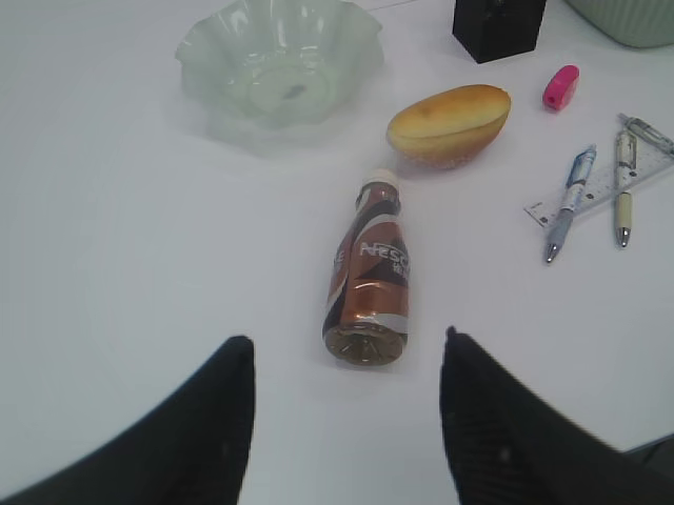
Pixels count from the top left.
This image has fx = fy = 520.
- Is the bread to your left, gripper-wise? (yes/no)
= no
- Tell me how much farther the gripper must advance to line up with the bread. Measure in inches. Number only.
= 13.7
